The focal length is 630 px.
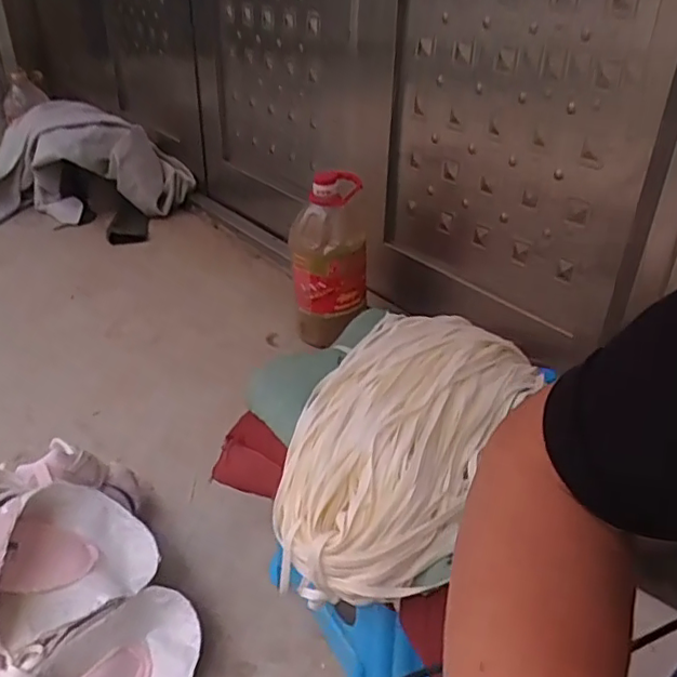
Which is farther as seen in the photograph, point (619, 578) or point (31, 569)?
point (31, 569)

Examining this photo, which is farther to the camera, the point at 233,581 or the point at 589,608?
the point at 233,581

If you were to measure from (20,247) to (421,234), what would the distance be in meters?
1.124

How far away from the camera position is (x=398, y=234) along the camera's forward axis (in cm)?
139.3

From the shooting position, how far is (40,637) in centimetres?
64.6

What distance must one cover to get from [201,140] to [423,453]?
62.66 inches

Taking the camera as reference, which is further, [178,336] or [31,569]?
[178,336]

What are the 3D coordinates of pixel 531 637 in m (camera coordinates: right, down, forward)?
(0.072, 0.112, 0.236)

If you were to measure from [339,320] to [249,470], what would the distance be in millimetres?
675

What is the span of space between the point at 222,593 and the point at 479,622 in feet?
2.286

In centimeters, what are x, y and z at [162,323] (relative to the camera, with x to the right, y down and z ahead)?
(-41.5, -3.4, 149.1)

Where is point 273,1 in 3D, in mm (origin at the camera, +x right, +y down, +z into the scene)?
(-152, -781, 1466)

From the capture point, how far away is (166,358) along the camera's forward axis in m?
1.398

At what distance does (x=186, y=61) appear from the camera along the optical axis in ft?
5.937

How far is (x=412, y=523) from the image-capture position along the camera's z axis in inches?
21.16

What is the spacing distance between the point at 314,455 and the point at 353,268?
0.723m

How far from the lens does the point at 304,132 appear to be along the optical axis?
5.062 ft

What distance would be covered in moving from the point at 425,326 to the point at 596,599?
53.8cm

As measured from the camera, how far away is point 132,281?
1634 millimetres

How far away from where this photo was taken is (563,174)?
1048mm

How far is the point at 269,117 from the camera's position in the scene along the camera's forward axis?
1.627 meters

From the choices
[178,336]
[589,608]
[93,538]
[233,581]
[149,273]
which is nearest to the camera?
[589,608]

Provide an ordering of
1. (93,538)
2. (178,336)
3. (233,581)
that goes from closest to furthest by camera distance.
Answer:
(93,538), (233,581), (178,336)
